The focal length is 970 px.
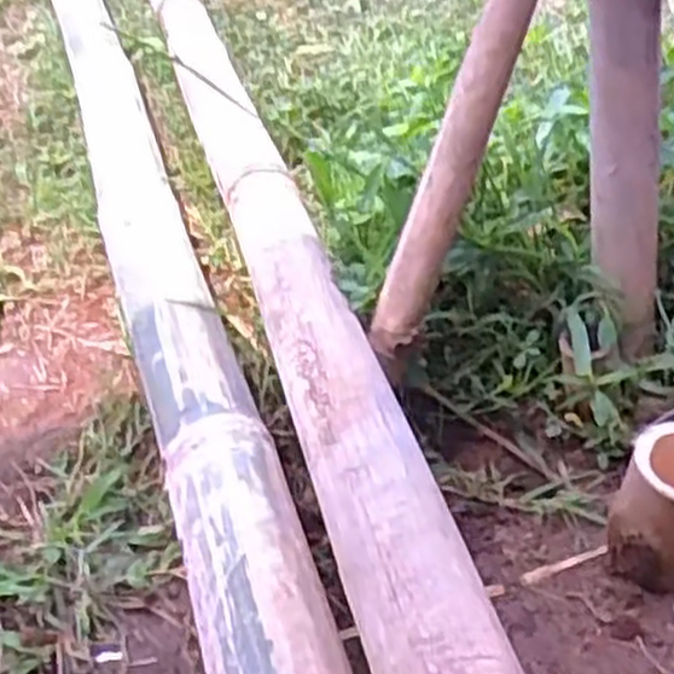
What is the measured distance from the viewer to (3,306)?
1.014m

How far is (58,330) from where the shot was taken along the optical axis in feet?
3.190

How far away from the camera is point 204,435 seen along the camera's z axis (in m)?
0.687

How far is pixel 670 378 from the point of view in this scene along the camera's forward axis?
32.17 inches

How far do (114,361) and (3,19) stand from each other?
1080 millimetres

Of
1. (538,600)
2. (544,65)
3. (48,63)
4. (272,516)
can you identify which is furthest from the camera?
(48,63)

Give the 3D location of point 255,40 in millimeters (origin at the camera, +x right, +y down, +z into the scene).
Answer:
(-117, -430, 1425)

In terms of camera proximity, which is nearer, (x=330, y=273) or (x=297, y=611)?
(x=297, y=611)

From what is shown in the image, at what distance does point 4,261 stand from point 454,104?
594mm

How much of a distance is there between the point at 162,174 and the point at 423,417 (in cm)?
41.8

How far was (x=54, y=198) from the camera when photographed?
44.95 inches

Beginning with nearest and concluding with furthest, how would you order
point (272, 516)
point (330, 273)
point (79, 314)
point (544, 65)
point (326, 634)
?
1. point (326, 634)
2. point (272, 516)
3. point (330, 273)
4. point (79, 314)
5. point (544, 65)

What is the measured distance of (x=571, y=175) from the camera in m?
0.934

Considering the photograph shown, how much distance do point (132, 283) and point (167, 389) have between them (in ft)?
0.558

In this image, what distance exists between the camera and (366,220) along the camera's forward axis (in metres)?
0.861

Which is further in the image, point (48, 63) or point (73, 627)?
point (48, 63)

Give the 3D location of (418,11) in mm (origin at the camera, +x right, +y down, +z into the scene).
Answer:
(123, -486, 1448)

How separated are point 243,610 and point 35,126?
95.2cm

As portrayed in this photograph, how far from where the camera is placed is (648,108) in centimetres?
74.9

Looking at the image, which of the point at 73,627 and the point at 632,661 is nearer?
the point at 632,661

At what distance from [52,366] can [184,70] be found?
567 mm

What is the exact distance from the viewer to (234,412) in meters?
0.710

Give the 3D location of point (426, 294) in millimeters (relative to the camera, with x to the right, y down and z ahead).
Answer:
(70, -33, 752)
